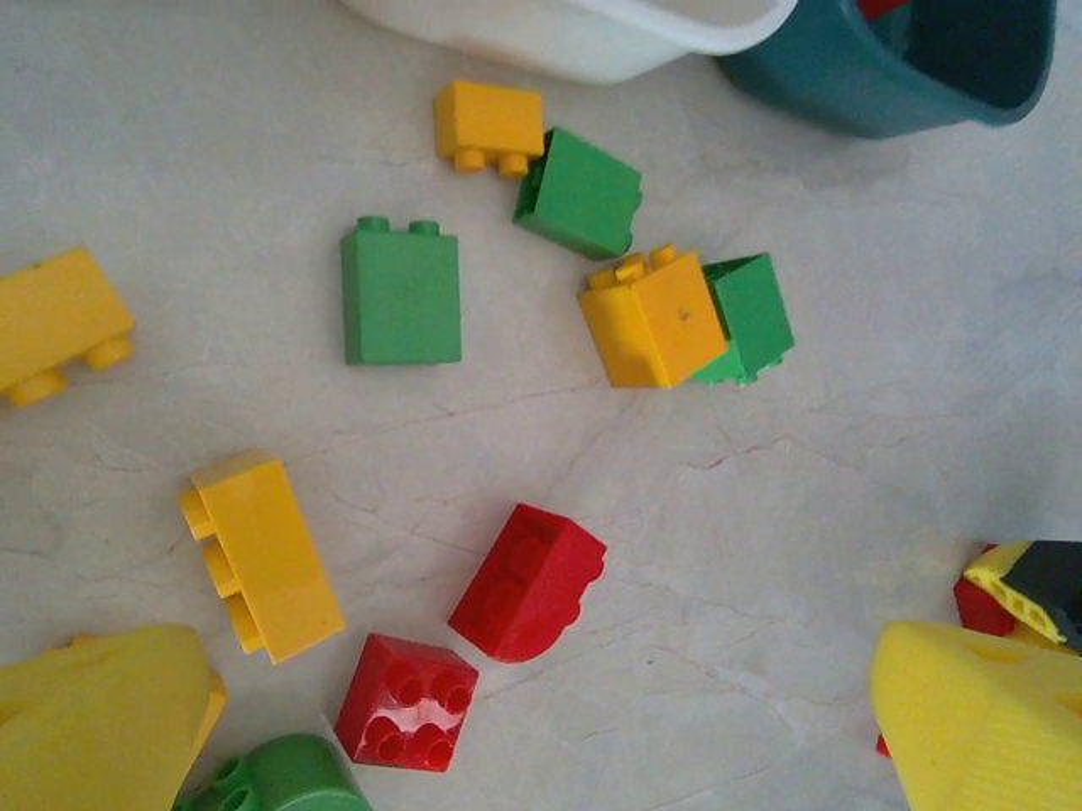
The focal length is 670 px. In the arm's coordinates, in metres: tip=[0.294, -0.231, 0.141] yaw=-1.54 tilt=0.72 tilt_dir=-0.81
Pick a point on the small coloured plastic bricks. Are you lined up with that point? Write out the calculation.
Small coloured plastic bricks: pixel (403, 291)
Going straight down, the gripper lands at: (307, 529)
Offset right in the picture ≈ 0.022 m
Offset up in the picture ≈ 0.069 m
Picture right, in the arm's axes = (cos(yaw), sin(yaw)) = (cos(-1.54), sin(-1.54)) = (0.031, -1.000)
Picture up, in the arm's axes = (-sin(yaw), cos(yaw)) = (1.000, 0.031)
Move = offset right * picture right + offset up * picture up = 0.022 * (0.031, -1.000) + 0.069 * (1.000, 0.031) = (0.070, -0.020) m
New position = tip + move = (0.294, -0.231) + (0.070, -0.020) = (0.364, -0.251) m
Distance to move = sqrt(0.070^2 + (-0.020)^2) = 0.073 m
Lined up (within 0.02 m)? 0.073 >= 0.02, so no
